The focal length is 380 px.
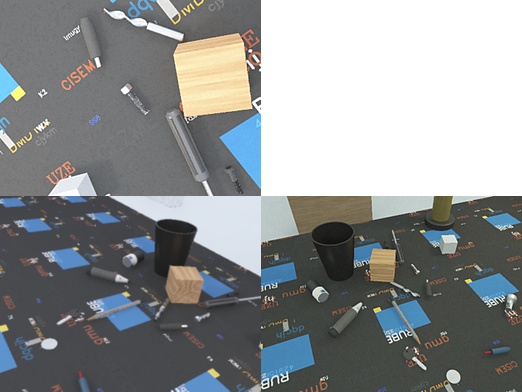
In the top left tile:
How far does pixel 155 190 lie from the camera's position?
397 millimetres

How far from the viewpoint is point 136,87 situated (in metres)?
0.37

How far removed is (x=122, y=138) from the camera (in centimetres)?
38.7

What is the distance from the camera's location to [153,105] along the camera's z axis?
37.0cm

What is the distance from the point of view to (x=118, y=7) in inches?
13.73

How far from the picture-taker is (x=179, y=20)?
342mm

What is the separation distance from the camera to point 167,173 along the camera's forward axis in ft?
1.27

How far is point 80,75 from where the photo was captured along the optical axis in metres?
0.38
